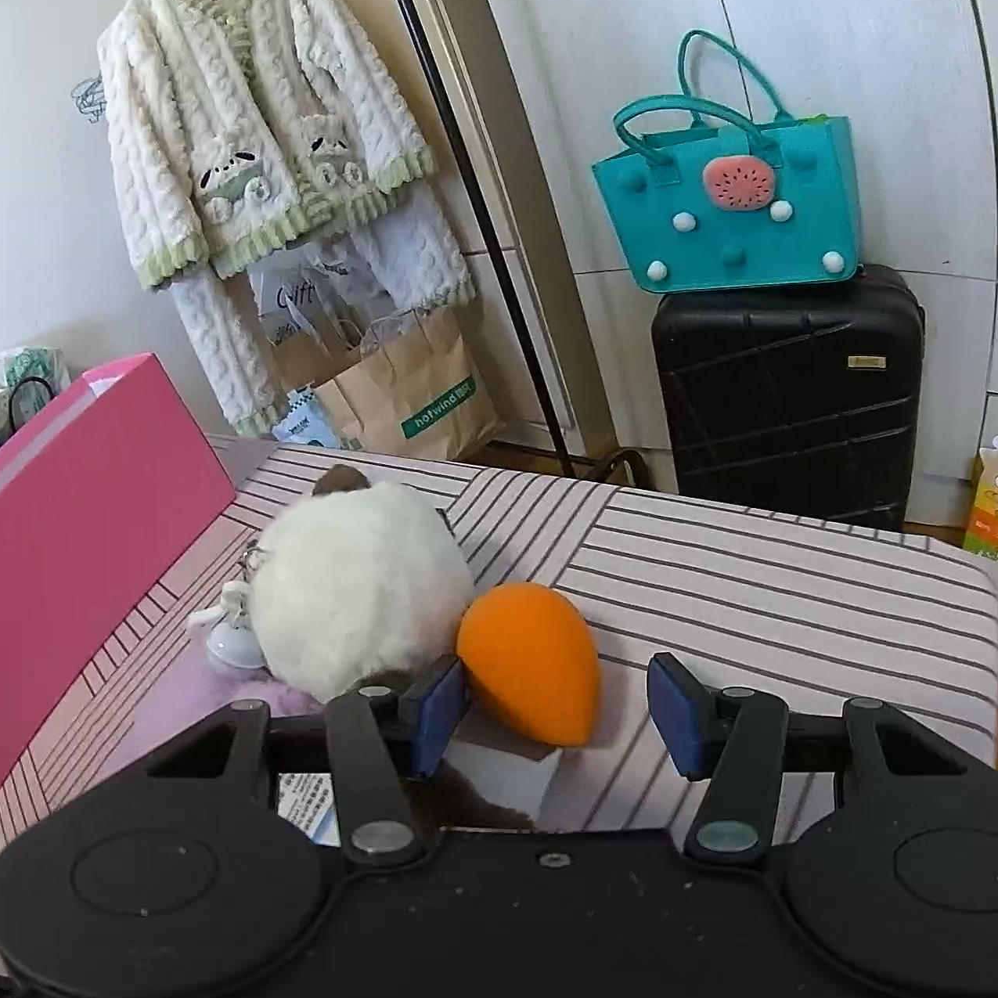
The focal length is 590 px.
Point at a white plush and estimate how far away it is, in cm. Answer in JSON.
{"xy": [358, 590], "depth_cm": 14.7}
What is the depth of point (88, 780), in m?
0.191
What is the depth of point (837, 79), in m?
0.522
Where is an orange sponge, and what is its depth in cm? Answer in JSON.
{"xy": [534, 661], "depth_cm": 13.6}
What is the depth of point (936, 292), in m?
0.669
